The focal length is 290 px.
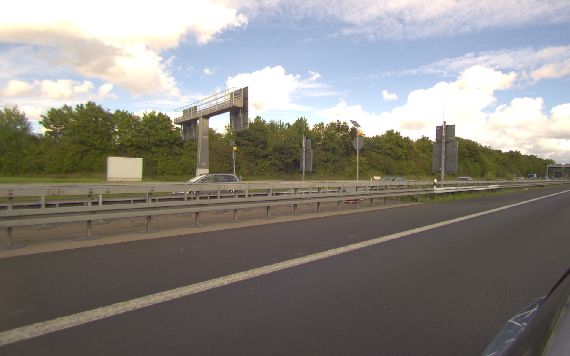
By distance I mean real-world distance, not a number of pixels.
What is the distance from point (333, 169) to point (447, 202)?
1741 inches

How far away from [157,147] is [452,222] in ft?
149

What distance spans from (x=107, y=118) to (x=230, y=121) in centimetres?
2868

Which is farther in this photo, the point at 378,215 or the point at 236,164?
the point at 236,164

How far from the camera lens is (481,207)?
14.1 m

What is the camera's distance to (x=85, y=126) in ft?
148

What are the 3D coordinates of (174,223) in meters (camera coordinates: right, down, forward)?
(-3.21, 1.41, 8.87)

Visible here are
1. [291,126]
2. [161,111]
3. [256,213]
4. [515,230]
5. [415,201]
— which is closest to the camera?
[515,230]

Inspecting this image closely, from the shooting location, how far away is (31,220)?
19.1ft

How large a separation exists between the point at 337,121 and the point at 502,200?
50.3m

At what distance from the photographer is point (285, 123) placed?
62.7 meters

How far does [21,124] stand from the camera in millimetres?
41000

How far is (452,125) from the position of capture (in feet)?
77.0

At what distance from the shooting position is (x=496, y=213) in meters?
12.2

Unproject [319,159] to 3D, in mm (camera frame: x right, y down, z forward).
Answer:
(7746, -2908, 59497)

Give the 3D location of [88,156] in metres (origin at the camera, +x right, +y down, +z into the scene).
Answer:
(-28.09, -2.52, 42.84)

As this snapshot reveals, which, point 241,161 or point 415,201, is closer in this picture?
point 415,201

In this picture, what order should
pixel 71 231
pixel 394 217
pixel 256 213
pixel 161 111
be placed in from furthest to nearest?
1. pixel 161 111
2. pixel 256 213
3. pixel 394 217
4. pixel 71 231

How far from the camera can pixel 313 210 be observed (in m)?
12.3

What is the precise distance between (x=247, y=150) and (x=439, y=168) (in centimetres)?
3400

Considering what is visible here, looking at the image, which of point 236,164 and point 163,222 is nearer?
point 163,222

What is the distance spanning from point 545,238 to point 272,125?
52234 millimetres

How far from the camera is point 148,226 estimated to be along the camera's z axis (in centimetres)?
837
